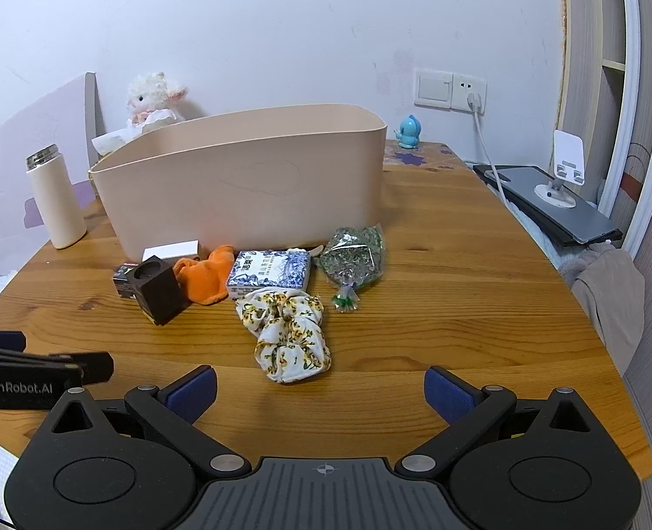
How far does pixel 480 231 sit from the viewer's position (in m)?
0.36

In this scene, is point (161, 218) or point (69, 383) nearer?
point (69, 383)

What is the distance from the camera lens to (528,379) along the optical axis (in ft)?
0.62

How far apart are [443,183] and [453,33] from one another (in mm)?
411

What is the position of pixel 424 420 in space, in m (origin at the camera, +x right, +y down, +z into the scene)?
(0.060, 0.093, 0.173)

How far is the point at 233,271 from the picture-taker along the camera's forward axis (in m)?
0.27

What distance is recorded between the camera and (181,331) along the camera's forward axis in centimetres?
24.3

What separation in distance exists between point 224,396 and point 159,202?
0.604 feet

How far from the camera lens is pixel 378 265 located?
282 mm

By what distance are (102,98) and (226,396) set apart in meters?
0.89

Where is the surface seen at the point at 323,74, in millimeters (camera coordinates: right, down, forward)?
(-6, -429, 638)

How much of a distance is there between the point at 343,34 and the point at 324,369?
69.0cm

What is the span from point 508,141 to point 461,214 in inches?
18.83

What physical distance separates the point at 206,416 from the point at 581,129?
3.222ft

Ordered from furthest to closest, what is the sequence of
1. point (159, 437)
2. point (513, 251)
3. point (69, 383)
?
point (513, 251), point (69, 383), point (159, 437)

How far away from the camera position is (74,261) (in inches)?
13.78

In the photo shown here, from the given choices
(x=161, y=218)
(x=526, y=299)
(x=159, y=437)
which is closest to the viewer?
(x=159, y=437)

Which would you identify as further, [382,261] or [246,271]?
[382,261]

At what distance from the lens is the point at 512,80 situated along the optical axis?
1.948 feet

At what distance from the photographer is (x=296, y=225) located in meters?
0.30

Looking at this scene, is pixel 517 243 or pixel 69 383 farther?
pixel 517 243

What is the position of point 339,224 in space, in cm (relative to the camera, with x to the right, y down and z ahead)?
(1.2, -3.9, 30.8)

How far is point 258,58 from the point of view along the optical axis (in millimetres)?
615
